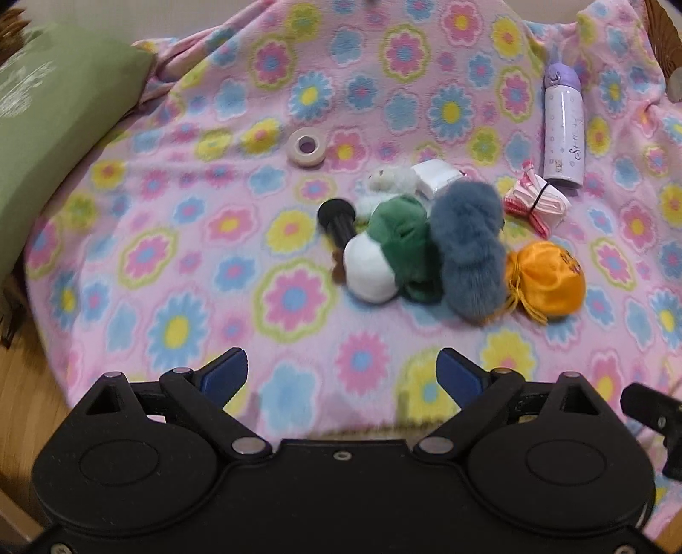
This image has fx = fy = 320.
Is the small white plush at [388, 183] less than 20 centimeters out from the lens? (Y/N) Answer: N
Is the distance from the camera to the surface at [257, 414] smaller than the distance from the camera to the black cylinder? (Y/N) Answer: Y
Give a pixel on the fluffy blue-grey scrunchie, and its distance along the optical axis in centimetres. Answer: [467, 247], 19.7 centimeters
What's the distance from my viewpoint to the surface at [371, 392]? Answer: Estimated at 21.1 centimeters.
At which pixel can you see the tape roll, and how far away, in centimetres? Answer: [307, 147], 38.8 centimeters
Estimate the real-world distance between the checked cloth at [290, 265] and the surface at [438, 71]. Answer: I don't see the checked cloth anywhere in the frame.
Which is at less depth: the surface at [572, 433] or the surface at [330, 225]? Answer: That's the surface at [572, 433].
